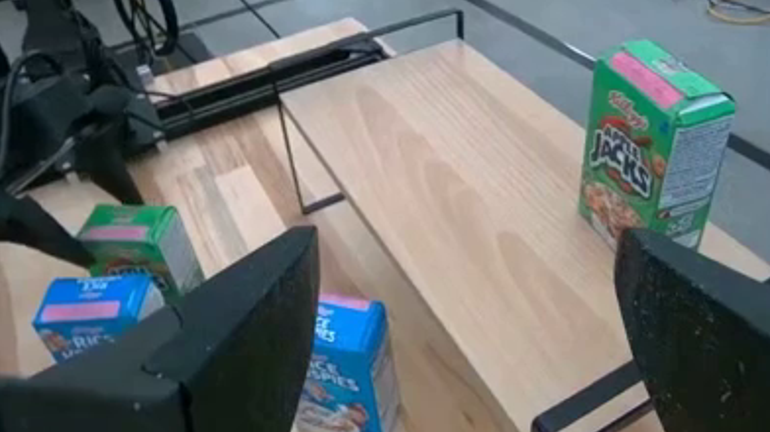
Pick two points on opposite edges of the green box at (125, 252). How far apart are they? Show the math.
Real size ~ 7.8 cm
Edge pixels: (90, 251), (192, 255)
Size in pixels = sqrt((192 - 90)**2 + (255 - 251)**2) = 102 px
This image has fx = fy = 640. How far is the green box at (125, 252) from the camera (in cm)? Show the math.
Depth = focal length * real size / size in pixels = 640 * 7.8 / 102 = 48.9 cm
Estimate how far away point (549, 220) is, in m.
0.440
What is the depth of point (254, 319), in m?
0.075
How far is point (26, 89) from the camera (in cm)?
46.5
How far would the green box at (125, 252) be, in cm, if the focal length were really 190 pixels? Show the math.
Depth = focal length * real size / size in pixels = 190 * 7.8 / 102 = 14.5 cm
